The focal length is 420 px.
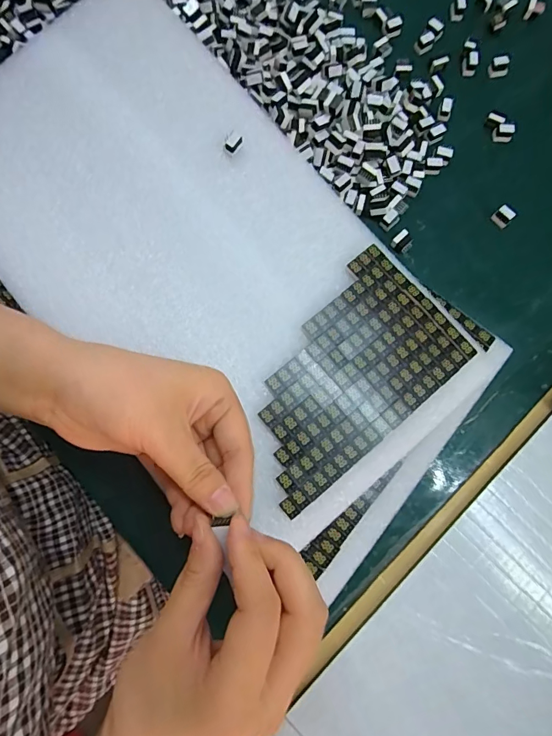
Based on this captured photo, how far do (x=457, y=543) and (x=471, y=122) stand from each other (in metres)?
0.313

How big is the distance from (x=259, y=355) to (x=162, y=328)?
0.065m

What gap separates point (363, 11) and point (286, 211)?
8.08 inches

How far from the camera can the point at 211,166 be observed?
0.291 m

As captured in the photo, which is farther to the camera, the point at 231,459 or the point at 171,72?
the point at 171,72

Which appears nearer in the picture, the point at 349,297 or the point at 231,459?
the point at 231,459

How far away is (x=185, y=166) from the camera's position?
0.290 metres

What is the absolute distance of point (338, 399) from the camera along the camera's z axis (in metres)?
0.262

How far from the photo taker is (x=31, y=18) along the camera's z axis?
0.338 metres

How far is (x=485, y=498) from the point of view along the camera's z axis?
28.0cm

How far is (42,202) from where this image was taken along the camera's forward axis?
0.286 meters

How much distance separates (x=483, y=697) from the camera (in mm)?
254

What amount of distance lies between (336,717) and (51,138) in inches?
16.46

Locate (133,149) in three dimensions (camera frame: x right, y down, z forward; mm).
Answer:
(-98, -150, 292)

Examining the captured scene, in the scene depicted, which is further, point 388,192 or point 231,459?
point 388,192

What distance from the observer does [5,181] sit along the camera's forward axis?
0.950 feet

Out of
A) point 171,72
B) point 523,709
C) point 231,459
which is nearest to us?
point 231,459

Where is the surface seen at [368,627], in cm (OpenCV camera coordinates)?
(5.8, 16.2, 26.4)

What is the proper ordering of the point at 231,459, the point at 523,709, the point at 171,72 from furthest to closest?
the point at 171,72 → the point at 523,709 → the point at 231,459

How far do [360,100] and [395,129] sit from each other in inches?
1.32

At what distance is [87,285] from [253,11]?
251mm

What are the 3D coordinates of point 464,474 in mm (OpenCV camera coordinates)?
(127, 71, 284)

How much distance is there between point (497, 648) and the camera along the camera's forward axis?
0.849ft
